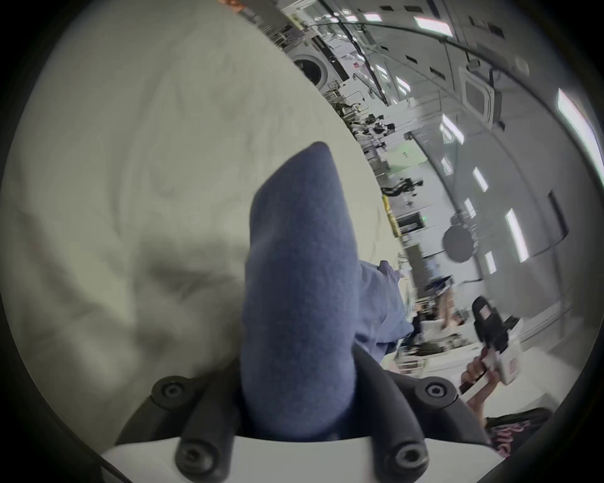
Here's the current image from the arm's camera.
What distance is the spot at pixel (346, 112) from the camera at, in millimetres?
6525 millimetres

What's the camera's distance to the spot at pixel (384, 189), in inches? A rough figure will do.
168 inches

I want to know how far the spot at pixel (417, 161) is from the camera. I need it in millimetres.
4364 millimetres

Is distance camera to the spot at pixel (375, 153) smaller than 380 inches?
yes

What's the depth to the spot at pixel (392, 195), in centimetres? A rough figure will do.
424 centimetres

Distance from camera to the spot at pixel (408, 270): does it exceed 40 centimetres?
yes

